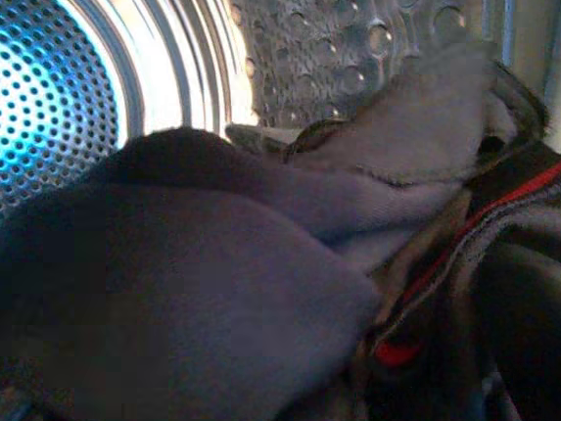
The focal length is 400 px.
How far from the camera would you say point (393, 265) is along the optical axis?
8.9cm

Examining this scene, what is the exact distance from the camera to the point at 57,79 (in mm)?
445

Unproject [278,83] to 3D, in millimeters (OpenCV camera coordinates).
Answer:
(-2, -145, 457)

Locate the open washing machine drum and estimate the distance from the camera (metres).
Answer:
(68,98), 0.452 metres

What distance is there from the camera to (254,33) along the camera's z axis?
1.482ft

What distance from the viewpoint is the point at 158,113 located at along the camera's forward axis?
1.606 ft

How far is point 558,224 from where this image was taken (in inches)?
3.26

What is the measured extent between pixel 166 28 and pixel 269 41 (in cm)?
12.7

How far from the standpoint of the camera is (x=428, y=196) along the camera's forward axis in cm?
9.2

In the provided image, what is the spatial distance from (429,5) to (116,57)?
1.161 ft

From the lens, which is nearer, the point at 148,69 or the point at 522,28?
the point at 522,28

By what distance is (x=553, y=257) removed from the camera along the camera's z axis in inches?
3.32

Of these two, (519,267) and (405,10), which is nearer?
(519,267)

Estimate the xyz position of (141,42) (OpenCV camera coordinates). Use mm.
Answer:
(-160, -193, 466)

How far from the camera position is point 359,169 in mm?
88

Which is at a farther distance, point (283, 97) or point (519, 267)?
point (283, 97)

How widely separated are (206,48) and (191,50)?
1.7 centimetres

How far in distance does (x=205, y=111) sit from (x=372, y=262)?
452mm
